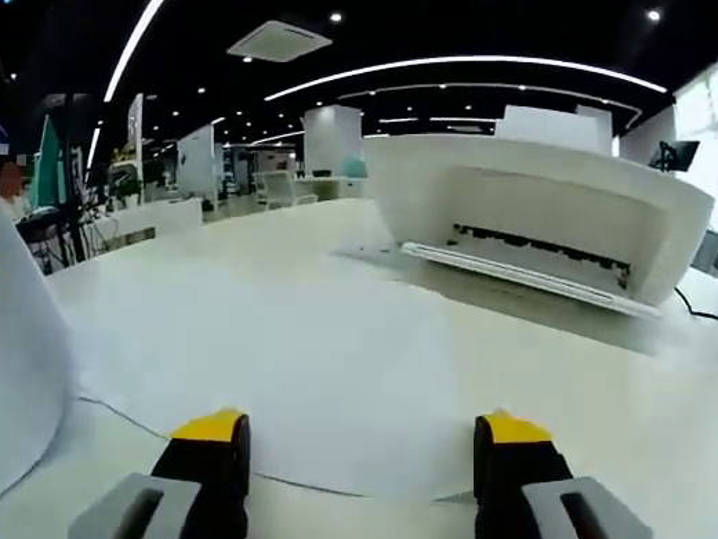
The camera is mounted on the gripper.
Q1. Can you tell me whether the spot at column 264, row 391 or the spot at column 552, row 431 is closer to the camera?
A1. The spot at column 552, row 431

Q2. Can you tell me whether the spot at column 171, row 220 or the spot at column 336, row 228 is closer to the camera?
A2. The spot at column 336, row 228

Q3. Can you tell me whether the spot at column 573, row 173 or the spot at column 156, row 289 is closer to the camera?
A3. The spot at column 573, row 173

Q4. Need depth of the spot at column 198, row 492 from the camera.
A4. 5.0 centimetres

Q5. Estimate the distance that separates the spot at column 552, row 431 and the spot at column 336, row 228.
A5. 47.5 centimetres

